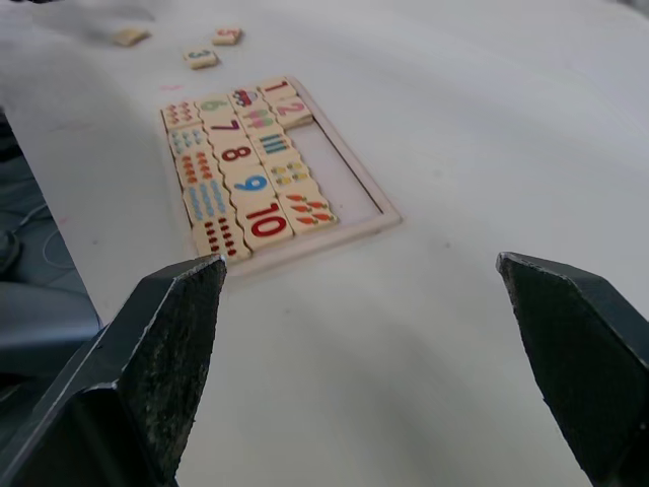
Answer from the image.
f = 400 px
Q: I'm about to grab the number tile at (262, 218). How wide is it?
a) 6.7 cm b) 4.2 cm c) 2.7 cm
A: c
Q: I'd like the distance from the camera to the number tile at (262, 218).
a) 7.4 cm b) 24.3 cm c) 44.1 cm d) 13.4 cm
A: b
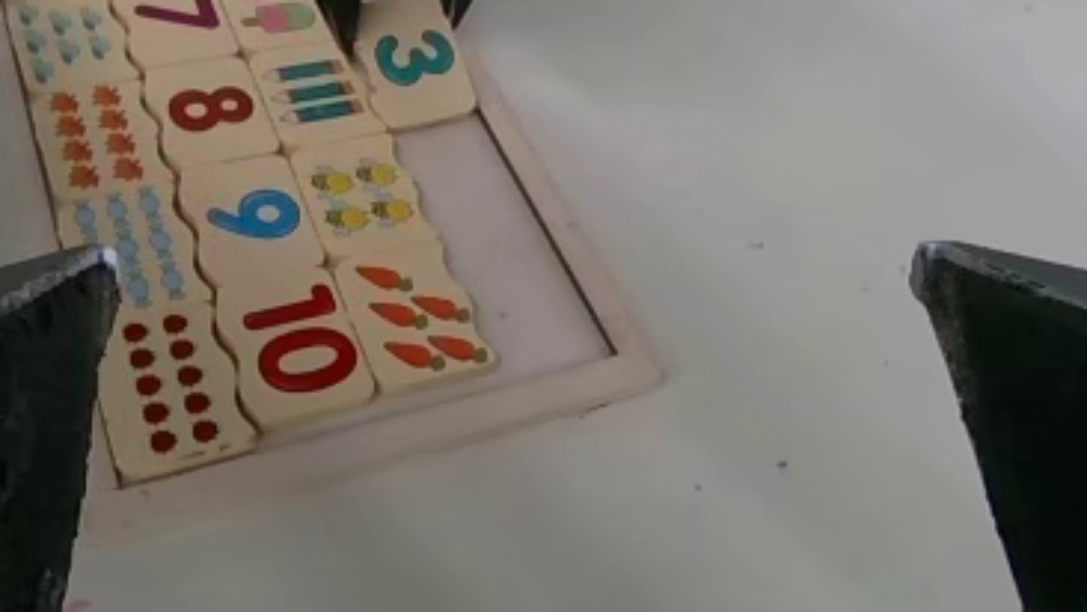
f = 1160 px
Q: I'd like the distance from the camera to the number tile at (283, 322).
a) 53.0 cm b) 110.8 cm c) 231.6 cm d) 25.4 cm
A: d
